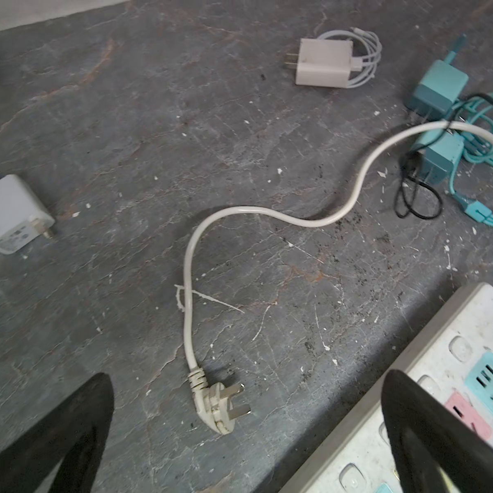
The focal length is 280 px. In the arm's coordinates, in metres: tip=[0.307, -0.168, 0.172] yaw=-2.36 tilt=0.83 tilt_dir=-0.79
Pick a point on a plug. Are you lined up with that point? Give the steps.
Plug: pixel (217, 411)
Spot straight below the gripper: (246, 364)
Gap right in the picture ≈ -0.023 m
Gap up in the picture ≈ -0.028 m
Picture right, in the arm's axes = (cos(yaw), sin(yaw)) = (cos(-2.36), sin(-2.36)) = (-0.710, -0.704)
Picture up, in the arm's axes = (-sin(yaw), cos(yaw)) = (0.704, -0.710)
Move = gap right · picture right + gap up · picture up = -0.023 · (-0.710, -0.704) + (-0.028) · (0.704, -0.710) = (-0.003, 0.036) m
Target = tip + move = (0.307, -0.168) + (-0.003, 0.036) = (0.304, -0.132) m
Length of the move = √((-0.003)² + 0.036²) = 0.036 m
Lined up (within 0.02 m)? 0.036 ≥ 0.02, so no
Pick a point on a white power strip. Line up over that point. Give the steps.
White power strip: pixel (480, 358)
Spot straight below the gripper: (246, 364)
Gap right in the picture ≈ 0.185 m
Gap up in the picture ≈ 0.004 m
Picture right, in the arm's axes = (cos(yaw), sin(yaw)) = (cos(-2.36), sin(-2.36)) = (-0.710, -0.704)
Picture up, in the arm's axes = (-sin(yaw), cos(yaw)) = (0.704, -0.710)
Move = gap right · picture right + gap up · picture up = 0.185 · (-0.710, -0.704) + 0.004 · (0.704, -0.710) = (-0.129, -0.133) m
Target = tip + move = (0.307, -0.168) + (-0.129, -0.133) = (0.178, -0.301) m
Length of the move = √((-0.129)² + (-0.133)²) = 0.185 m
Lined up before moving (within 0.02 m)? 0.185 ≥ 0.02, so no
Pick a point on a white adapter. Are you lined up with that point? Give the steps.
White adapter: pixel (8, 214)
Spot straight below the gripper: (246, 364)
Gap right in the picture ≈ -0.216 m
Gap up in the picture ≈ 0.120 m
Picture right, in the arm's axes = (cos(yaw), sin(yaw)) = (cos(-2.36), sin(-2.36)) = (-0.710, -0.704)
Picture up, in the arm's axes = (-sin(yaw), cos(yaw)) = (0.704, -0.710)
Move = gap right · picture right + gap up · picture up = -0.216 · (-0.710, -0.704) + 0.120 · (0.704, -0.710) = (0.238, 0.067) m
Target = tip + move = (0.307, -0.168) + (0.238, 0.067) = (0.545, -0.101) m
Length of the move = √(0.238² + 0.067²) = 0.247 m
Lined up (within 0.02 m)? 0.247 ≥ 0.02, so no
